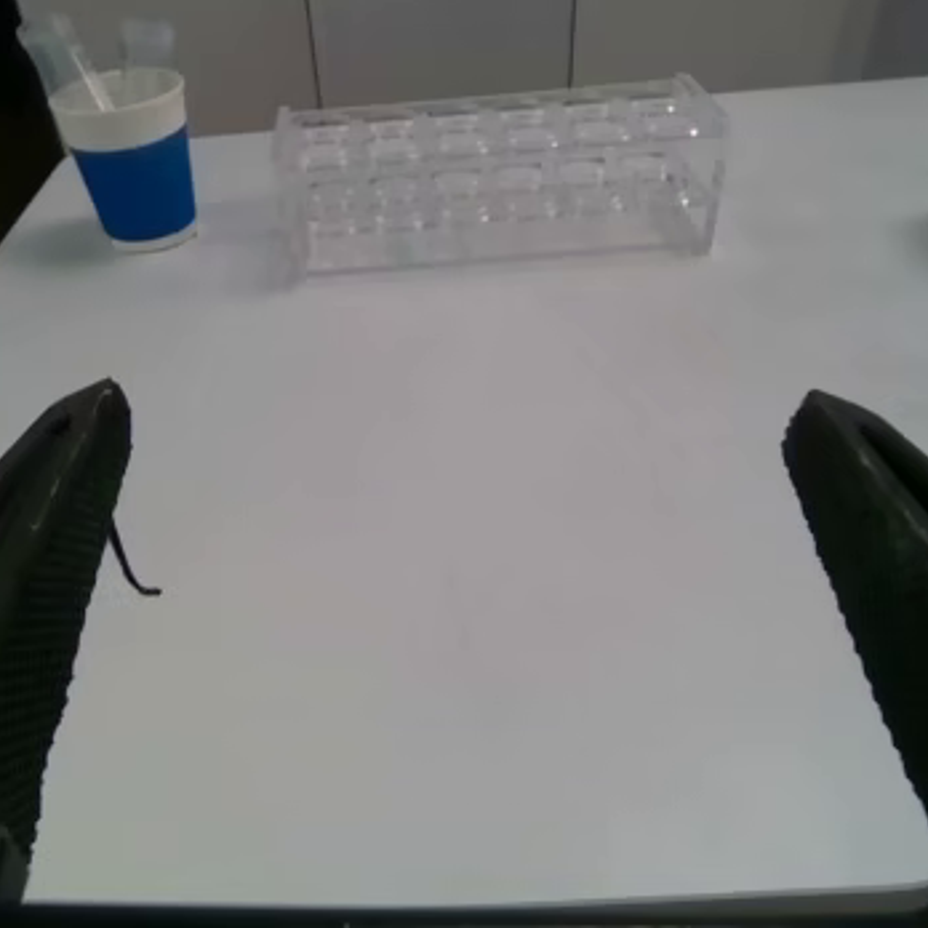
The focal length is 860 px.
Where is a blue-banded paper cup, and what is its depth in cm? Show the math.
Position in the image: (129, 142)
Edges: (119, 107), (149, 250)
Apparent span = √((149 − 119)² + (250 − 107)²) = 146 px
Physical span ≈ 8.7 cm
Depth = focal length × physical span ÷ apparent span = 860 × 8.7 ÷ 146 = 51.2 cm
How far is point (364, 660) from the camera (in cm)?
29.6
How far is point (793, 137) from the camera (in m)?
0.59
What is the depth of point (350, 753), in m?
0.27
